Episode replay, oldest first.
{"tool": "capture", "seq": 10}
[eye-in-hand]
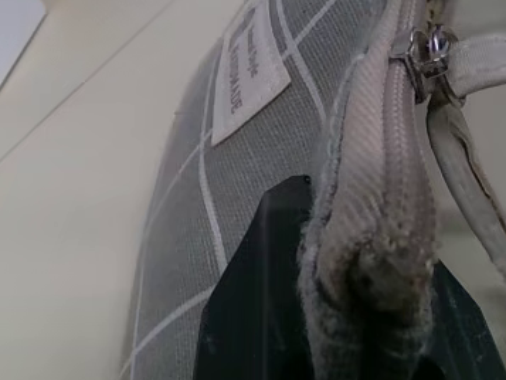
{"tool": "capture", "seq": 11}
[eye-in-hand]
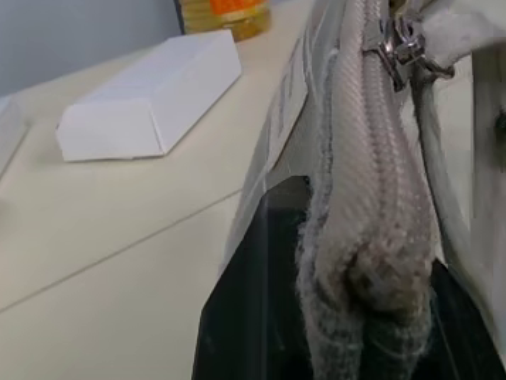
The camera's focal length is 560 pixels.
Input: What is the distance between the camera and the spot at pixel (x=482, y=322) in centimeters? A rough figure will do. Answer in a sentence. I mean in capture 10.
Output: Looking through the camera, the spot at pixel (x=482, y=322) is about 7 cm away.
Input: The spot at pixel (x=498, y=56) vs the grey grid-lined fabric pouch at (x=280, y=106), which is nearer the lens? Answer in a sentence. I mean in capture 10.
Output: Comparing the spot at pixel (x=498, y=56) with the grey grid-lined fabric pouch at (x=280, y=106), the nearer to the camera is the spot at pixel (x=498, y=56).
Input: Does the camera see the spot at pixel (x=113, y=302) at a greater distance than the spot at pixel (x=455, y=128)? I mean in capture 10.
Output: Yes.
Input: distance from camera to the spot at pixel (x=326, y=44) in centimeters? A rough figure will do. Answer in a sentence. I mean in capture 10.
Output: Measured from the camera, the spot at pixel (x=326, y=44) is 12 cm away.
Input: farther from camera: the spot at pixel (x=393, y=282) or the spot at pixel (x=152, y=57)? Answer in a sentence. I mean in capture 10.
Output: Ranking the spot at pixel (x=393, y=282) and the spot at pixel (x=152, y=57) by depth, the farther comes out as the spot at pixel (x=152, y=57).
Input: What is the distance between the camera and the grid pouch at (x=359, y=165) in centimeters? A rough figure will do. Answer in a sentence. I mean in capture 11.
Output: The distance between the lens and the grid pouch at (x=359, y=165) is 6 cm.
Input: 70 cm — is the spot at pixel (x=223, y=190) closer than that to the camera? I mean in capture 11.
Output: Yes.
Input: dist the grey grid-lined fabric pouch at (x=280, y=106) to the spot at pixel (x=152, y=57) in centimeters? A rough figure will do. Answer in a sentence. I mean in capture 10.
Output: From the grey grid-lined fabric pouch at (x=280, y=106) to the spot at pixel (x=152, y=57) it is 21 cm.
